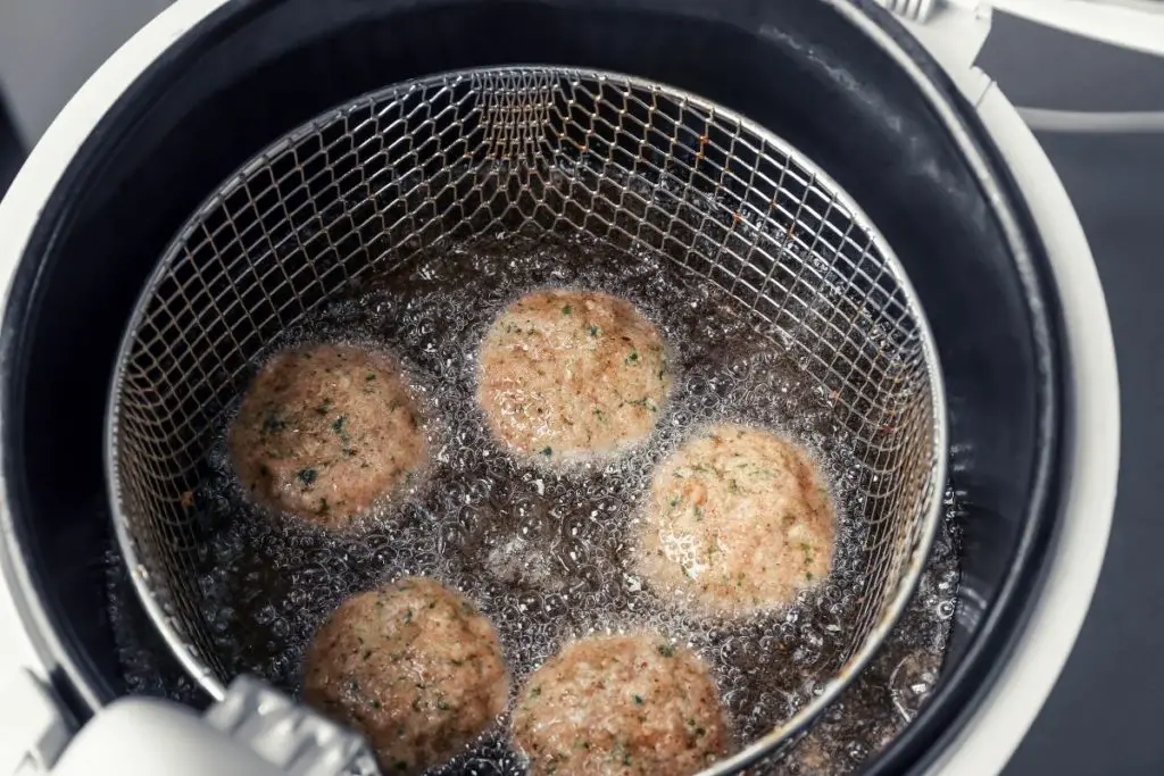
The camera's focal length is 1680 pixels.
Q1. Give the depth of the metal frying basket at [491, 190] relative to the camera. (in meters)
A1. 0.46 meters

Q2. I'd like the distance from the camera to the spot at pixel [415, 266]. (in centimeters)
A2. 45 centimeters

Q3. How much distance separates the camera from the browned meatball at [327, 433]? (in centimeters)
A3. 42 centimeters

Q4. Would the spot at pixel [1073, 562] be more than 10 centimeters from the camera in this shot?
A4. yes

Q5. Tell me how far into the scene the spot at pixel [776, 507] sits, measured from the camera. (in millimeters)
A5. 410 millimeters

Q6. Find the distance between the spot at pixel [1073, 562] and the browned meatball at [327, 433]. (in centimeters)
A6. 18 centimeters

